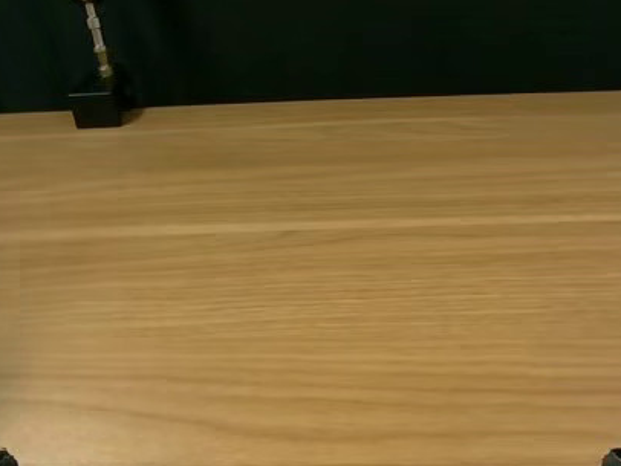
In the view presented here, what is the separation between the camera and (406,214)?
427 millimetres

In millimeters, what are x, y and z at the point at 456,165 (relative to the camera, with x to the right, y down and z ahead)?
(118, -54, 484)

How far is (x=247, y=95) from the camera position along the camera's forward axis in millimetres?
728

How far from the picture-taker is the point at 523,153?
496mm

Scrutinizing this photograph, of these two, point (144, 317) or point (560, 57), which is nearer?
point (144, 317)

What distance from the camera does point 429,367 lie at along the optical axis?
0.997ft

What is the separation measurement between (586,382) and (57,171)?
437 mm

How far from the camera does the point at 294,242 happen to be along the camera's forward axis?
404 millimetres

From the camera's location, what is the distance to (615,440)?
0.261 metres

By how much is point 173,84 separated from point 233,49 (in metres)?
0.088

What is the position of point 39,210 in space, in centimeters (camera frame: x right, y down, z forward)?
(-21.0, -1.8, 45.7)

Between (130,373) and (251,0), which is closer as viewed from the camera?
(130,373)

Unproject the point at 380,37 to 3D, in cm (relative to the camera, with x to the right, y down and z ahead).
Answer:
(7.8, -21.9, 68.0)

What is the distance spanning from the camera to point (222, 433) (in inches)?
10.83

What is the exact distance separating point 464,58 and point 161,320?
1.623 ft

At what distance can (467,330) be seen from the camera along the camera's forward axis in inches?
12.79

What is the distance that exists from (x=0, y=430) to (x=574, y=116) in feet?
1.706

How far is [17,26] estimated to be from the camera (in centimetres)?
69.7

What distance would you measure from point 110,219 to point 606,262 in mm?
341

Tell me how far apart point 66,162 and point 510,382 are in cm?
41.5

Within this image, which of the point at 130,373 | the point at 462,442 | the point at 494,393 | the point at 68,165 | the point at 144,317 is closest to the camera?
the point at 462,442

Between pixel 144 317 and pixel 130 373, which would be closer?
pixel 130 373

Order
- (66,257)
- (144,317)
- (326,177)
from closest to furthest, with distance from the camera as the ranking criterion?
1. (144,317)
2. (66,257)
3. (326,177)
